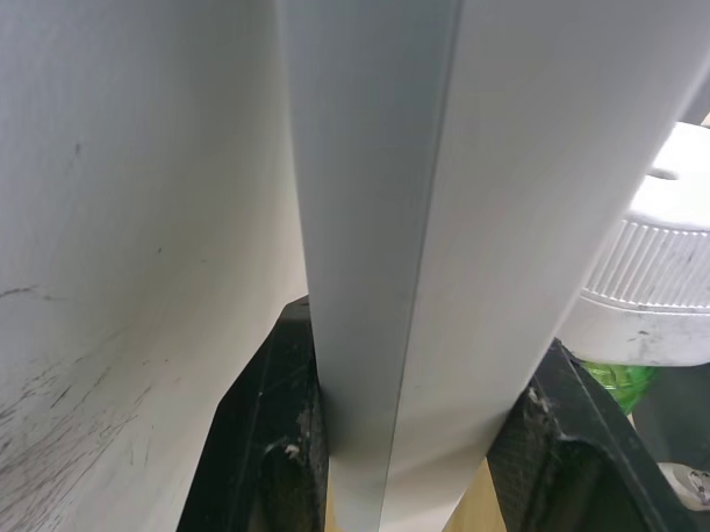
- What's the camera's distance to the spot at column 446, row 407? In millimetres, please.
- roughly 63 millimeters
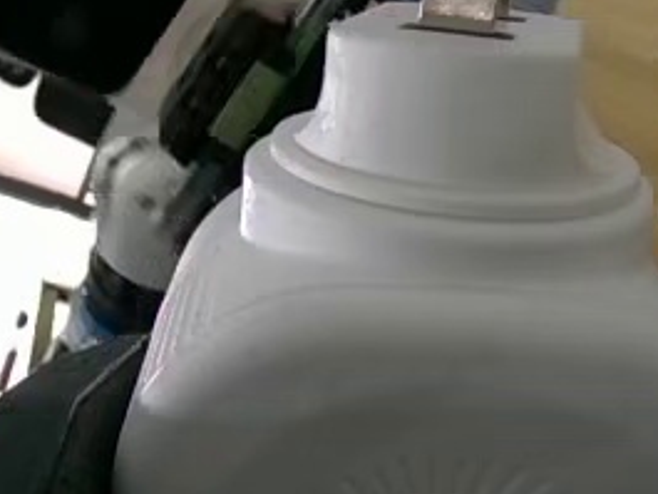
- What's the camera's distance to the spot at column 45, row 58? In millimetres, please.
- roughly 213 millimeters
